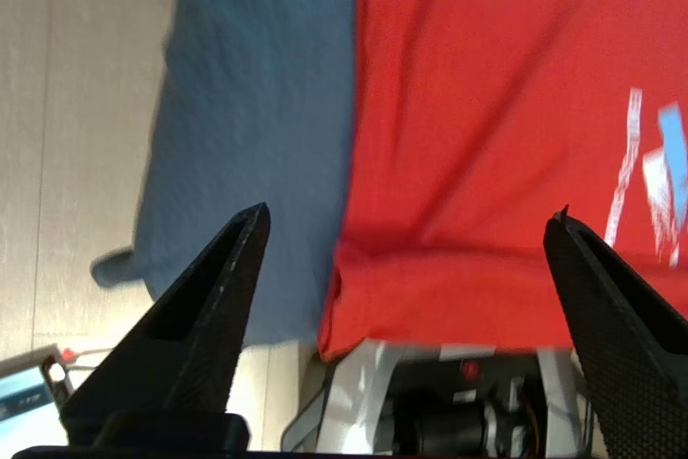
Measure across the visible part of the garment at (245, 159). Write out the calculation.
True span ≈ 12.8 cm
Edges: (152, 137), (347, 183)
Span in the image = √((347 - 152)² + (183 - 137)²) = 200 px
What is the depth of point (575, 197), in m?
0.291
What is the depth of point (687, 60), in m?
0.316
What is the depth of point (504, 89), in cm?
26.7
